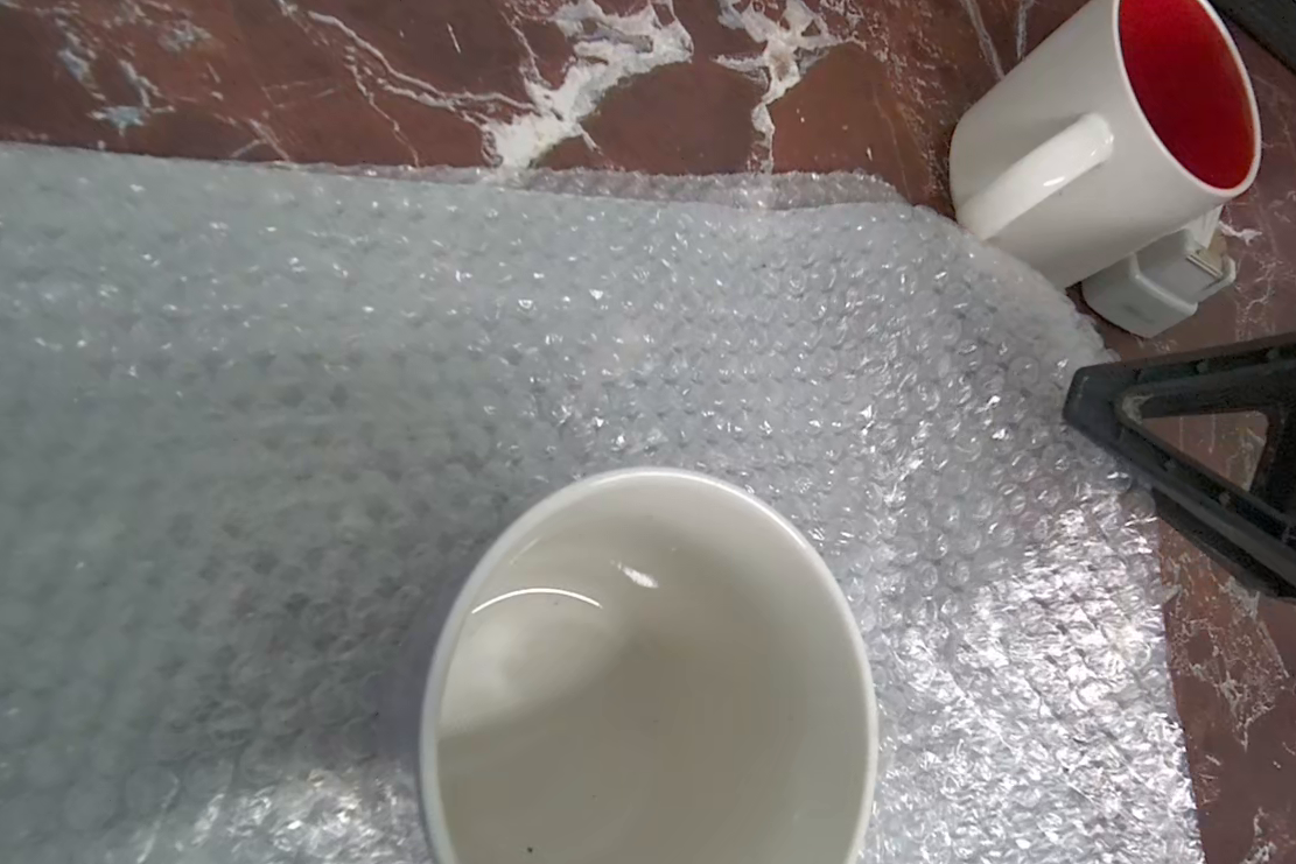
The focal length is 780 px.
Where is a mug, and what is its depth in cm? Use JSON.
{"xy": [1111, 142], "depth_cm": 26.5}
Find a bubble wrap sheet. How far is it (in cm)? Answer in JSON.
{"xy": [54, 448], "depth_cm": 17.3}
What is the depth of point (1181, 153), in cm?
31.1
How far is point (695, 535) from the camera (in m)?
0.16
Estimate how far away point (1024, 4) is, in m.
0.38
